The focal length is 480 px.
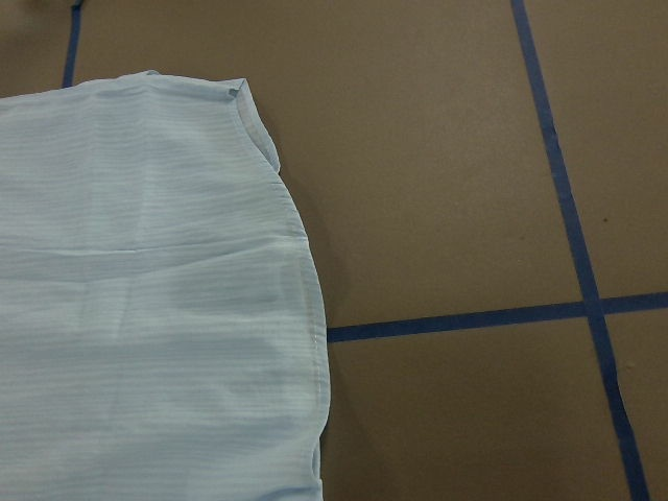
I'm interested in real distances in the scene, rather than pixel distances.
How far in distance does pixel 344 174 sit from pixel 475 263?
11.7cm

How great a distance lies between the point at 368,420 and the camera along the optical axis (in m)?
0.305

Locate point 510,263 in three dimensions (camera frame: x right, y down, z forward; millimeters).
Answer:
(117, 10, 323)

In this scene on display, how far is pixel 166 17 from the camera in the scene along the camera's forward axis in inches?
17.67

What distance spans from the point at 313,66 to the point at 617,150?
240 millimetres

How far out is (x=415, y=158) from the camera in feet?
1.181

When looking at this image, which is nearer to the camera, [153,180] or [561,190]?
[561,190]

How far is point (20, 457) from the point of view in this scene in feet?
1.083

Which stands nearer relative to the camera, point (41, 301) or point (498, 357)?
point (498, 357)

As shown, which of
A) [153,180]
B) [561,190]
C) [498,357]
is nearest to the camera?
[498,357]

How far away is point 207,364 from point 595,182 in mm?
294

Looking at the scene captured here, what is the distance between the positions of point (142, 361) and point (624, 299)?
0.322m

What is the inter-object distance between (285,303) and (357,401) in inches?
3.21

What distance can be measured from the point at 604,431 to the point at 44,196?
447 mm

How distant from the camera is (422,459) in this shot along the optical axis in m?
0.293

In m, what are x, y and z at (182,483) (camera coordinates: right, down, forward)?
(-0.097, 0.149, 0.306)

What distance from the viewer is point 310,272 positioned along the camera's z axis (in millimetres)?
340

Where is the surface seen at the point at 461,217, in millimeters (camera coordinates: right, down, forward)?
(89, -22, 339)

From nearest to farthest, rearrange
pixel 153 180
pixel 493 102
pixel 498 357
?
pixel 498 357, pixel 493 102, pixel 153 180

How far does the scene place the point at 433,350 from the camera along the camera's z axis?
313 mm

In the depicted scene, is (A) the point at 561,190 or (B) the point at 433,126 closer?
(A) the point at 561,190

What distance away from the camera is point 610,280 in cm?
30.9

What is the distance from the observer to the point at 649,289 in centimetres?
30.3
